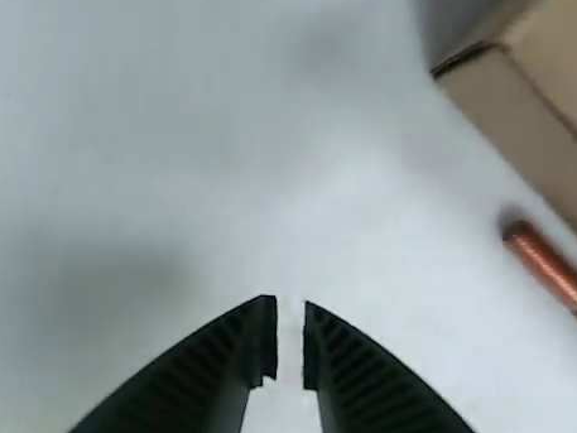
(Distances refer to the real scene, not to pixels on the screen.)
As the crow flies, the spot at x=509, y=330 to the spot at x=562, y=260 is 1.0 inches.
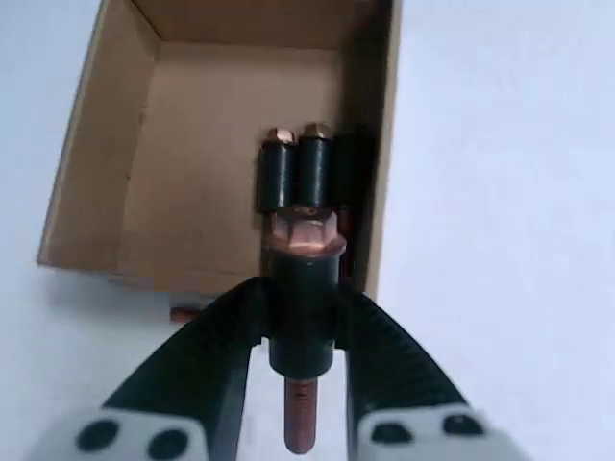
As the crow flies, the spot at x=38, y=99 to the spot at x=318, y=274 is 10.4 inches.
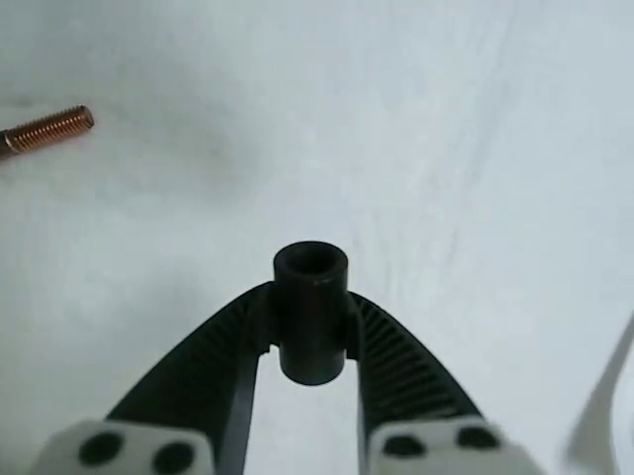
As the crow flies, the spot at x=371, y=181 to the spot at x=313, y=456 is 5.1 inches.
